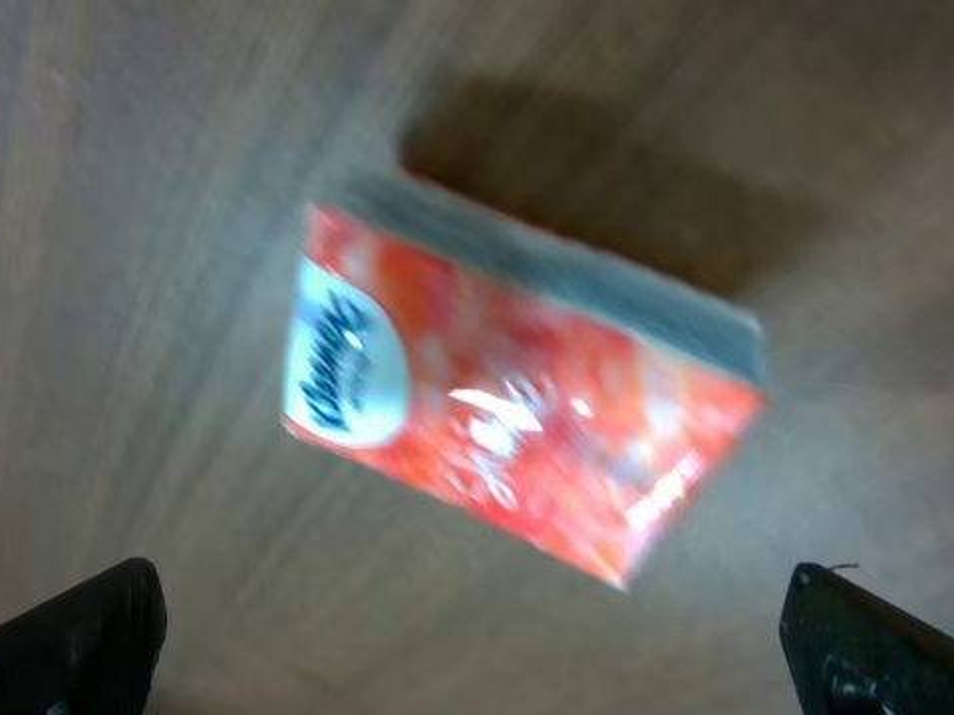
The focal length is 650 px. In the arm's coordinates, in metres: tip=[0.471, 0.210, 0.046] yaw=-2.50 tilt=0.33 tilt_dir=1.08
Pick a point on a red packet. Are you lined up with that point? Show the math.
Red packet: at (515, 370)
Where the gripper would land: (510, 491)
Error right in the image ≈ 0.000 m
Error up in the image ≈ 0.025 m
Image right, in the arm's axes = (cos(yaw), sin(yaw)) = (cos(-2.50), sin(-2.50)) = (-0.801, -0.598)
Image up, in the arm's axes = (-sin(yaw), cos(yaw)) = (0.598, -0.801)
Move = error right * image right + error up * image up = 0.000 * (-0.801, -0.598) + 0.025 * (0.598, -0.801) = (0.015, -0.020) m
Goal = tip + move = (0.471, 0.210) + (0.015, -0.020) = (0.486, 0.190) m
Distance to move = sqrt(0.015^2 + (-0.020)^2) = 0.025 m
Lined up (within 0.02 m)? 0.025 >= 0.02, so no
